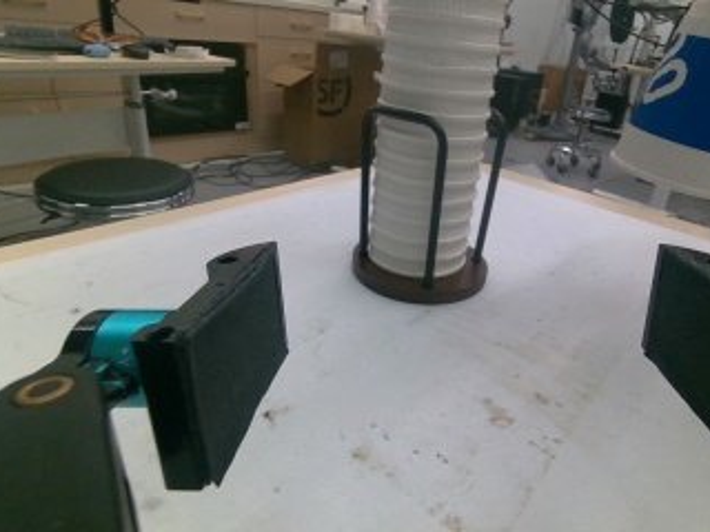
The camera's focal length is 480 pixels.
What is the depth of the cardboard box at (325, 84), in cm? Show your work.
Physical span ≈ 60.6 cm
Opposite edges: (325, 43), (325, 162)
Span in the image = 162 − 43 = 119 px
Distance = focal length × physical span ÷ span in the image = 480 × 60.6 ÷ 119 = 244.4 cm
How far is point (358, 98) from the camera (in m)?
2.614
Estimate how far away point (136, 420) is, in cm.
22.5
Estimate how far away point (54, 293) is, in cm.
30.8
